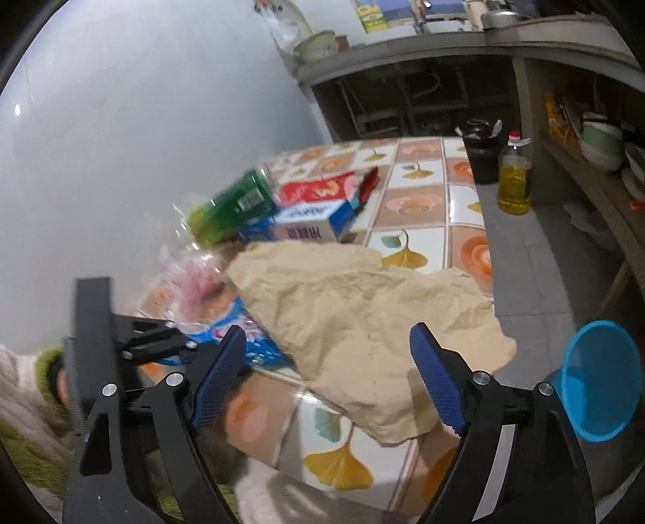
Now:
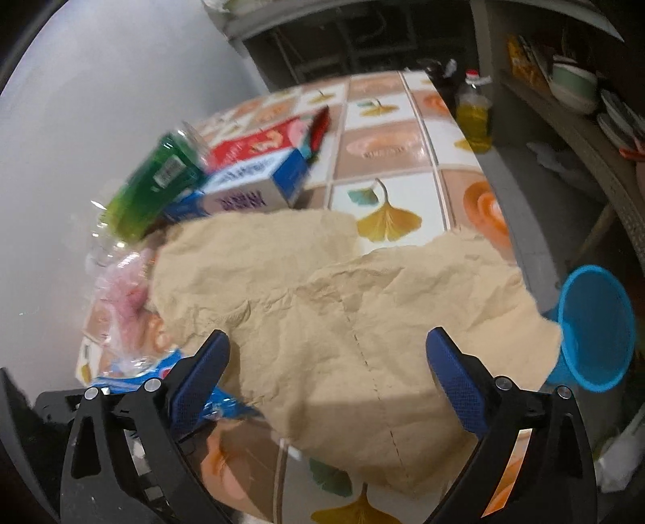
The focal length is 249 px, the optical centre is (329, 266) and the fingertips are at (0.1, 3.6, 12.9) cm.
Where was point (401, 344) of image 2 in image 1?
[395, 326]
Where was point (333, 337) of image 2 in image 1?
[350, 314]
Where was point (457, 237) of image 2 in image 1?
[449, 273]
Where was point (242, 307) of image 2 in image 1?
[290, 285]
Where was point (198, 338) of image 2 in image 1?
[258, 303]
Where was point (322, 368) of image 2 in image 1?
[339, 335]
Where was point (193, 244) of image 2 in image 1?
[266, 255]
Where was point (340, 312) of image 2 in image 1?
[359, 298]
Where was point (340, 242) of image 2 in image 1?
[367, 265]
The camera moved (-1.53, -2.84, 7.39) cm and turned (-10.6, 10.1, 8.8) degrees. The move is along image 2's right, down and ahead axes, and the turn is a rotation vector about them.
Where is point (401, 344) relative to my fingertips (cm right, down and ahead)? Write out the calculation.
In image 1: (395, 326)
Lens distortion: small
With the camera's turn undone = (395, 326) rotated by (10.6, -10.1, -8.8) degrees = (353, 271)
Shift in y = 271 - 344 = -73 px
Pixels from centre = 271 - 266 = 5 px
Depth = (focal length * move down - pixels from centre * move ahead) / shift = (249 * (-2.84) - 5 * 7.39) / (-73) = (-707.16 - 36.95) / (-73) = -744.11 / (-73) = 10.2 cm
Right of the camera ~ 3.1 cm
Down from the camera ~ 3.4 cm
Offset = (right, down, depth) - fingertips = (3.1, 3.4, 10.2) - (0.1, 3.6, 12.9) = (3.0, -0.2, -2.7) cm
Between the fingers? maybe
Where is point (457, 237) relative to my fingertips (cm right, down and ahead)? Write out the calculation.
In image 1: (449, 273)
Lens distortion: significant, but it mostly cancels in the depth
With the camera's turn undone = (449, 273) rotated by (10.6, -10.1, -8.8) degrees = (397, 213)
Shift in x = 397 - 457 = -60 px
Pixels from centre = 397 - 329 = 68 px
Depth = (focal length * move right - pixels from centre * move ahead) / shift = (249 * (-1.53) - 68 * 7.39) / (-60) = (-380.97 - 502.52) / (-60) = -883.49 / (-60) = 14.7 cm
Right of the camera ~ 8.4 cm
Down from the camera ~ -1.9 cm
Offset = (right, down, depth) - fingertips = (8.4, -1.9, 14.7) - (0.1, 3.6, 12.9) = (8.3, -5.5, 1.8) cm
Between the fingers? no
